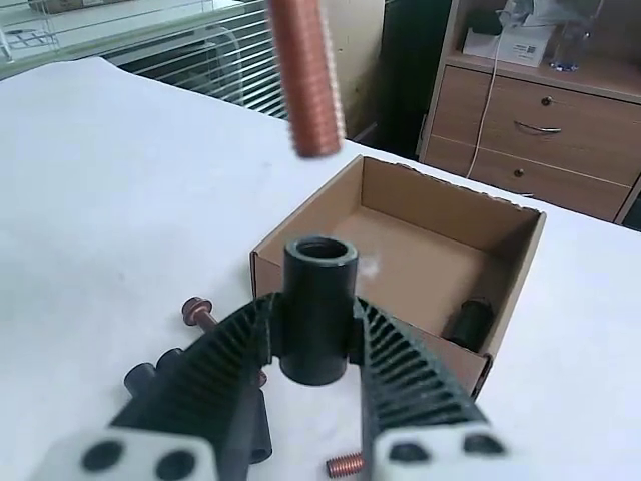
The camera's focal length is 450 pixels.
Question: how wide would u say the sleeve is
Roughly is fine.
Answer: About 2 cm.

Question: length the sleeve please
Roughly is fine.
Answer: About 4 cm.

